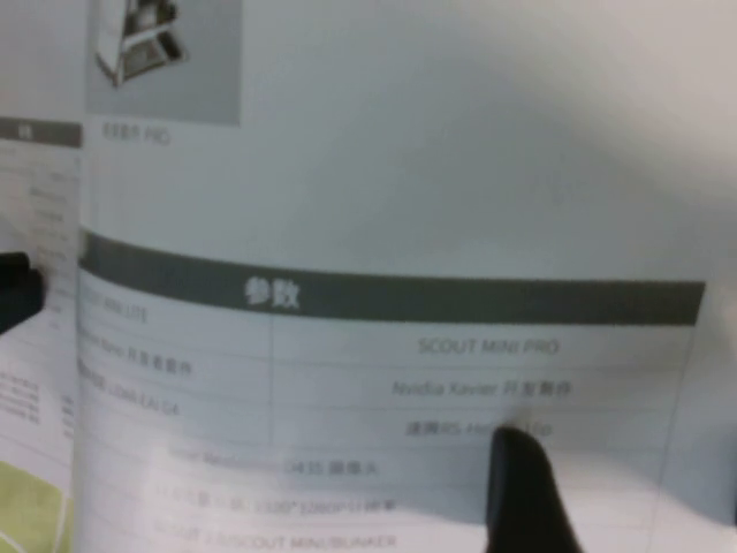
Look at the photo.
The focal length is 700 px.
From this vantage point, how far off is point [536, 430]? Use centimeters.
It's roughly 11.9 cm from the lens.

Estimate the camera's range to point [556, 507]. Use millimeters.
I'd estimate 90 mm.

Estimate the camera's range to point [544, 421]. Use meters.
Roughly 0.118 m from the viewpoint.

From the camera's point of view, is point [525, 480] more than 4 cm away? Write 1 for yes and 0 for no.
1

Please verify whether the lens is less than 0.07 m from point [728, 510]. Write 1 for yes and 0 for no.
0

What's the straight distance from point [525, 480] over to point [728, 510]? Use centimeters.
It comes to 5.3 cm.

